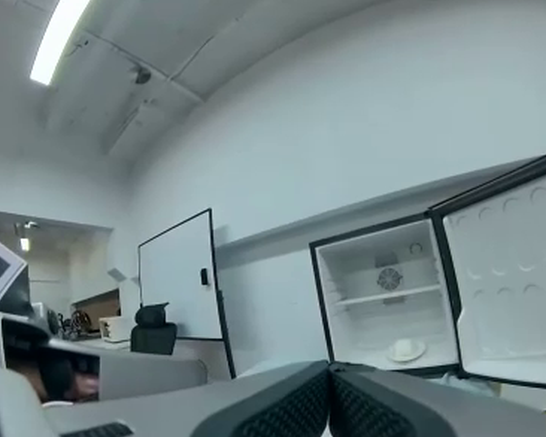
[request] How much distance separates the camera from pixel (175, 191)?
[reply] Estimated at 226 cm.
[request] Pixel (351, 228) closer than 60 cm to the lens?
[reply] no
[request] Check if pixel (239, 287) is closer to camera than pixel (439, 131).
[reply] no
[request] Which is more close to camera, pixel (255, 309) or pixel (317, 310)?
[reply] pixel (317, 310)
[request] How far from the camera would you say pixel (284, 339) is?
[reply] Roughly 140 cm.
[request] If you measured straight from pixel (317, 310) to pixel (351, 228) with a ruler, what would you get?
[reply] They're about 55 cm apart.
